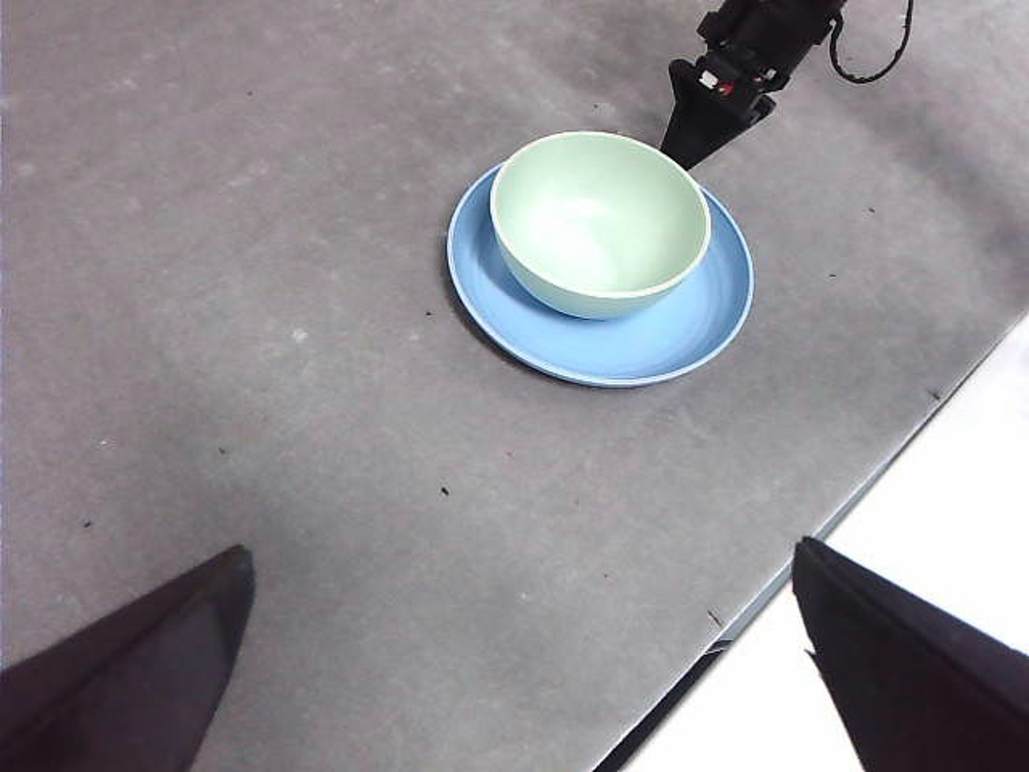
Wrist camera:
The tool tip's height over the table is 258mm.
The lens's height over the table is 378mm.
